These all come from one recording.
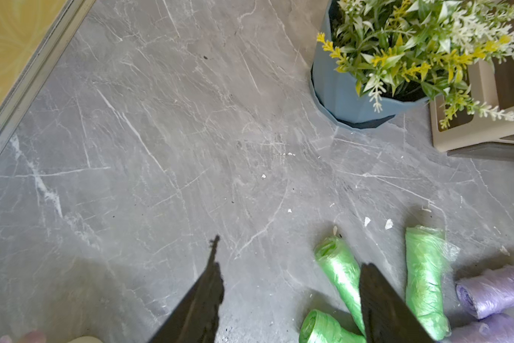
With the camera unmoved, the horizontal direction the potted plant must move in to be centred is left.
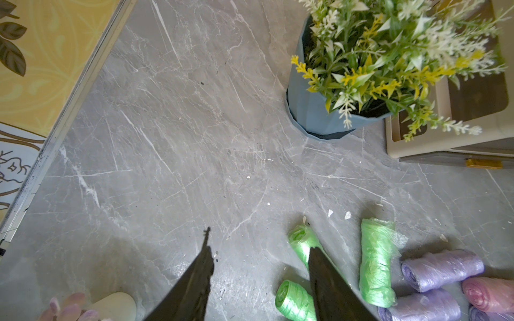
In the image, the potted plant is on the right.
